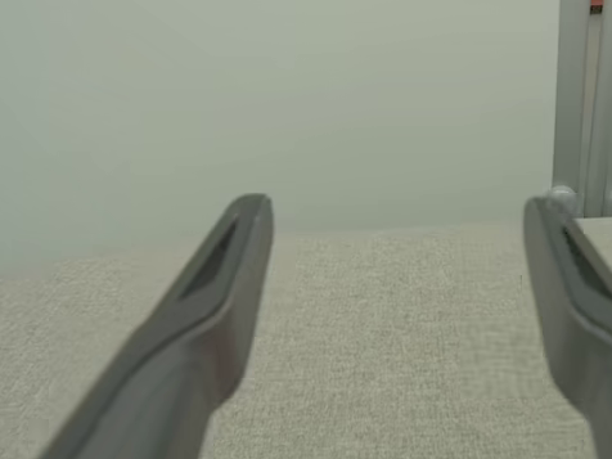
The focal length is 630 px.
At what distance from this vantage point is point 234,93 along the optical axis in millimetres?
700

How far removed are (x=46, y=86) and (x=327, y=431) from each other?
1.941ft

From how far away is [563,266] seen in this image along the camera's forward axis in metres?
0.087

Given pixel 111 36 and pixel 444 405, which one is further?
pixel 111 36

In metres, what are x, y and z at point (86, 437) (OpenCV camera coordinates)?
(-0.021, 0.020, 0.066)

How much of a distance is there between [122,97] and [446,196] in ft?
1.265

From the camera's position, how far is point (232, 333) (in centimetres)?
8.6

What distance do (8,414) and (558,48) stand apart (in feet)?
1.909

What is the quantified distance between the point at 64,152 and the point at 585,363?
29.85 inches

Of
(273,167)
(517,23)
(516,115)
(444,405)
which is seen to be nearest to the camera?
(444,405)

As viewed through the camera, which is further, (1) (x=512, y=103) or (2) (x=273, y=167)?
(2) (x=273, y=167)

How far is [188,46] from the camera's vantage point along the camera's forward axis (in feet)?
2.228

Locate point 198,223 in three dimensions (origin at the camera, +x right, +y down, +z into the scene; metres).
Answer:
(-0.128, -0.009, 0.784)

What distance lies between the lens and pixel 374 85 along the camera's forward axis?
67.5cm

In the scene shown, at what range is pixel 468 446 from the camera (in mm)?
251

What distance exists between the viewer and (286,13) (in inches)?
25.53

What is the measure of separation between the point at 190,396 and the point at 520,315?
268mm

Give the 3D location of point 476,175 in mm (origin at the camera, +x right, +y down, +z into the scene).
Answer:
(199, -63, 712)

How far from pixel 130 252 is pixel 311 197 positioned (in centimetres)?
32.3

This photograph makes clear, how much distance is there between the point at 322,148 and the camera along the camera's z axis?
0.719m

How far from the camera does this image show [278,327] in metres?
0.341

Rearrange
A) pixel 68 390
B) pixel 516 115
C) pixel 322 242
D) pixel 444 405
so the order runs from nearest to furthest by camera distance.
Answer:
pixel 444 405 → pixel 68 390 → pixel 322 242 → pixel 516 115
